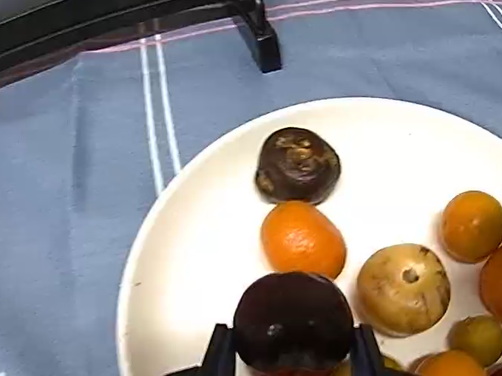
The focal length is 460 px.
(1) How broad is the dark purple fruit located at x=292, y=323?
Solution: Around 3 cm, I'd say.
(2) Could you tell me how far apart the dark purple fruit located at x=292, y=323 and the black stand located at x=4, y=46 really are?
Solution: The distance is about 34 cm.
